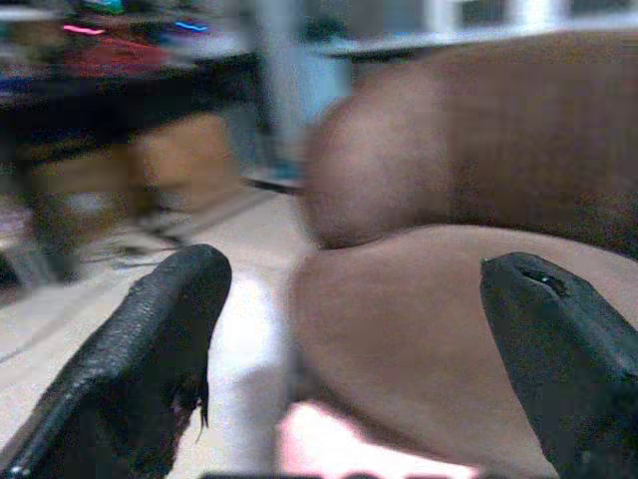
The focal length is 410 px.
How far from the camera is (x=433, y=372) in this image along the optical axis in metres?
0.525

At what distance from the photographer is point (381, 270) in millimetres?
717

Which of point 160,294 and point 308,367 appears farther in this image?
point 308,367

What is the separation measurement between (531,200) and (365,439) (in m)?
0.569

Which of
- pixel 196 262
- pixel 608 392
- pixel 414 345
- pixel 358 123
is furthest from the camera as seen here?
pixel 358 123

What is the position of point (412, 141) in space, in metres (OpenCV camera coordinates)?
(0.185, -0.207, 0.849)

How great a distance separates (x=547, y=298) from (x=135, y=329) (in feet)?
0.232

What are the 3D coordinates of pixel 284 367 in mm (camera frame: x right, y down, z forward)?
(-61, 199, 640)

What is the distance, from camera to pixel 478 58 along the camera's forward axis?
2.784ft

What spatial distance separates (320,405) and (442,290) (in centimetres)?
25.5

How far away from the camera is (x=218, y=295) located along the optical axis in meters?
0.088

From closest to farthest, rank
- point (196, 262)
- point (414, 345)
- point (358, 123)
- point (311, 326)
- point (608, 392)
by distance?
point (608, 392) < point (196, 262) < point (414, 345) < point (311, 326) < point (358, 123)

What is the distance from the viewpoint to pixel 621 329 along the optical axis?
0.210 feet

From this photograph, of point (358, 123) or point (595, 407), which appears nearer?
point (595, 407)

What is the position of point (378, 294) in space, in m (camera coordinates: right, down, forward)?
(0.088, 0.087, 0.655)

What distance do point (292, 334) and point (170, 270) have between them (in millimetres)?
626

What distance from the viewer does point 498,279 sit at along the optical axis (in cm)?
9.2

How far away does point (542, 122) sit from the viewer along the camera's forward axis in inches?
30.73

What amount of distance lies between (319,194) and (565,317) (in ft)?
2.438

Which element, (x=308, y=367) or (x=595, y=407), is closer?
(x=595, y=407)

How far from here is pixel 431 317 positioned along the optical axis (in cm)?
59.3

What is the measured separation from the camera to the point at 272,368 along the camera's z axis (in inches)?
23.81

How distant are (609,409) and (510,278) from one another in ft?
0.102
